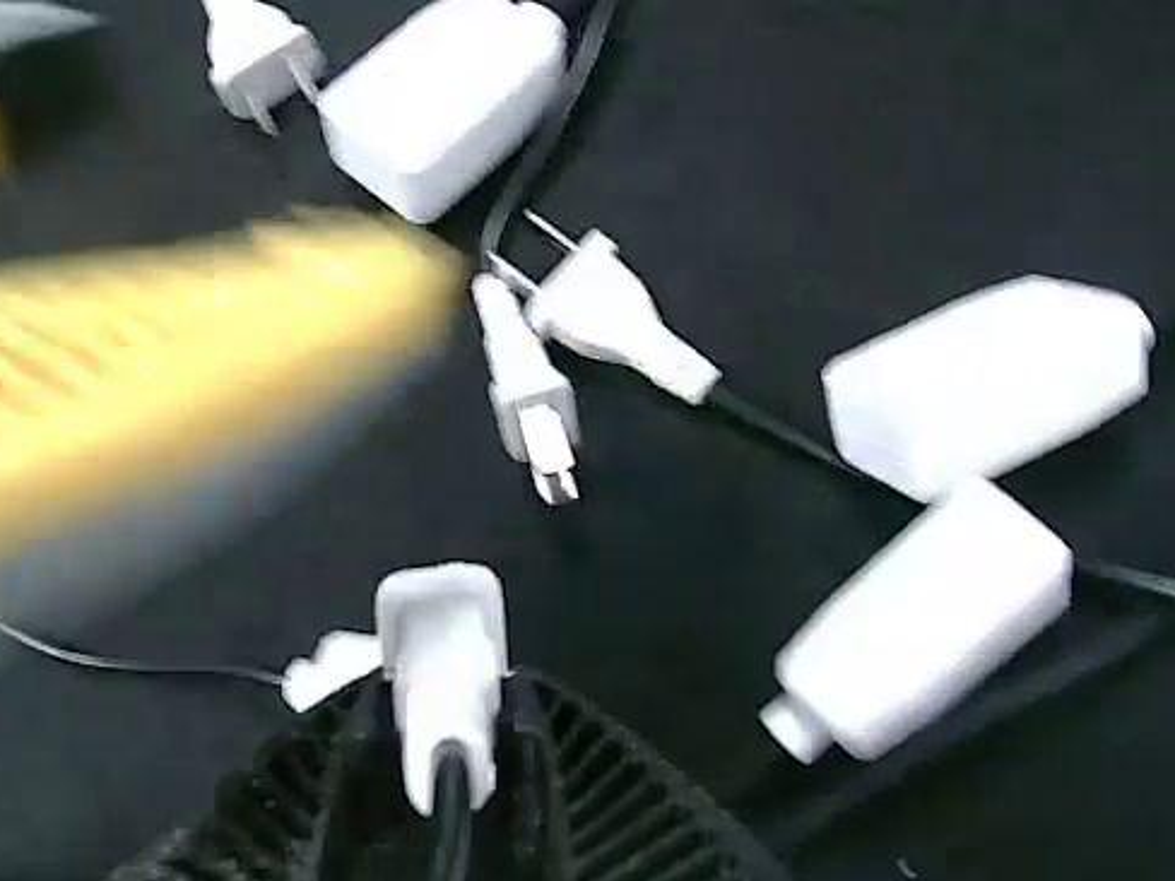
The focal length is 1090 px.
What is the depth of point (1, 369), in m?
0.07
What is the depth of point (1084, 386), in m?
0.20
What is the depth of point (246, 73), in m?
0.25
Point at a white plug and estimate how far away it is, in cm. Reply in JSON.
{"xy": [973, 578], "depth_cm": 18.1}
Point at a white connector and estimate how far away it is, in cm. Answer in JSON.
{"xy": [530, 391], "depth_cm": 21.3}
